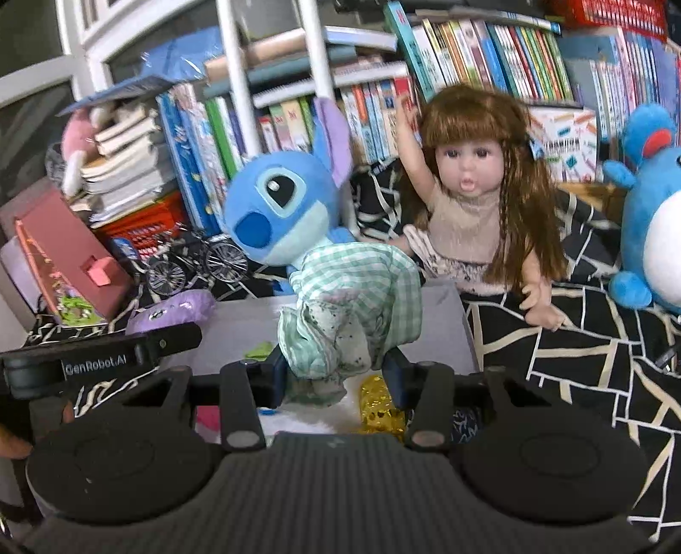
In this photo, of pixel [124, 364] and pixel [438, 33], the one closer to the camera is pixel [124, 364].
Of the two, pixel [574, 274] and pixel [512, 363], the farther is pixel [574, 274].
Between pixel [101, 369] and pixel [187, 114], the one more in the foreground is pixel [101, 369].
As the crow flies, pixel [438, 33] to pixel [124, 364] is 473 mm.
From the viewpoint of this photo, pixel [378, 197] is 406 mm away.
